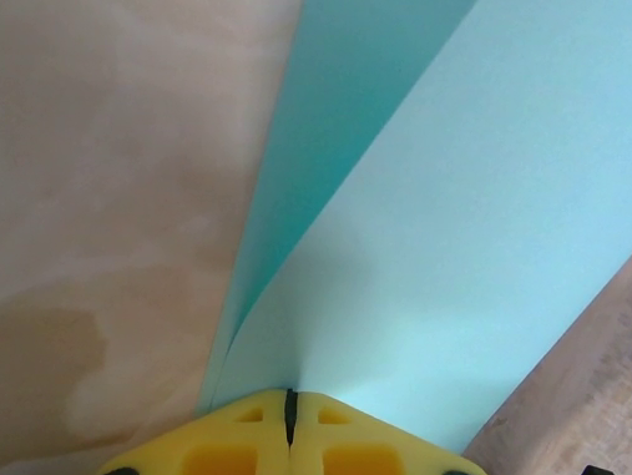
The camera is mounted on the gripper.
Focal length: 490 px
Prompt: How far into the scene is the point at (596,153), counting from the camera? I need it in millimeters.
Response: 137 millimeters

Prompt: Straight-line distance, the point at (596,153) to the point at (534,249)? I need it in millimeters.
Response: 32 millimeters

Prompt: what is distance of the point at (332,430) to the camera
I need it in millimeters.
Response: 74 millimeters

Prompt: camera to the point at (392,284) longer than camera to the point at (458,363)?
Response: no

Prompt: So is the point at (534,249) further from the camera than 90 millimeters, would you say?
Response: yes

